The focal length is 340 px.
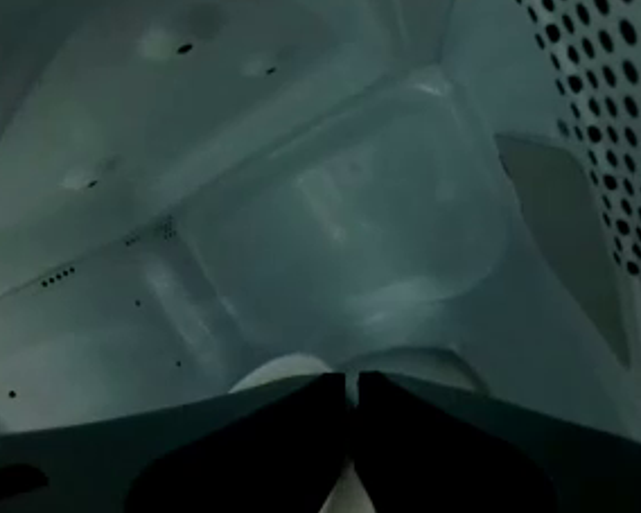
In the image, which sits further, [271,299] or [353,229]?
[271,299]

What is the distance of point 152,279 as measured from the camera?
303 millimetres

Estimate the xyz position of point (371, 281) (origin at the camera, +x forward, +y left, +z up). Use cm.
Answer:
(30.1, -4.5, -2.2)

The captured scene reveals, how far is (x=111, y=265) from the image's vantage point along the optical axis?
0.267 meters

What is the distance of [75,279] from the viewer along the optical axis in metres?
0.233

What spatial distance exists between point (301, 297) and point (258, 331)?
0.063 meters

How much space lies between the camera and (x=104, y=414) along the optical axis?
0.735 ft

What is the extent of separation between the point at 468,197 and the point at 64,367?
12.37 inches

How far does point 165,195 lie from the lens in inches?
9.91

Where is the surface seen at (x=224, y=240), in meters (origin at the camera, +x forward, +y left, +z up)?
(0.320, 0.090, 0.014)

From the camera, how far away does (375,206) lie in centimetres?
26.8

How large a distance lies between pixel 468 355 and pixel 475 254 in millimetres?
88

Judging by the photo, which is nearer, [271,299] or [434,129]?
[434,129]

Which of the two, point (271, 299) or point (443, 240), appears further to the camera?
point (271, 299)

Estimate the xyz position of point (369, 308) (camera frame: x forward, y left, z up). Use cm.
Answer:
(31.1, -4.4, -4.8)

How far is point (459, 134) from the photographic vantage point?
22.0cm

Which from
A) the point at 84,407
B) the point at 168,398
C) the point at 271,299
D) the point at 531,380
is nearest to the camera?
the point at 531,380

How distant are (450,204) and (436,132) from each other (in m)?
0.057

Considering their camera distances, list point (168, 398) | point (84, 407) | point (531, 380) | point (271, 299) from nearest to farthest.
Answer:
1. point (531, 380)
2. point (84, 407)
3. point (168, 398)
4. point (271, 299)

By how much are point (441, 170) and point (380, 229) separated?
70 mm

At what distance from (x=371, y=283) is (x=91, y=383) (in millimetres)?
235

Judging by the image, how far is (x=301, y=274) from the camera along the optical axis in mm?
317

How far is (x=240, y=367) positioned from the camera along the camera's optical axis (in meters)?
0.336
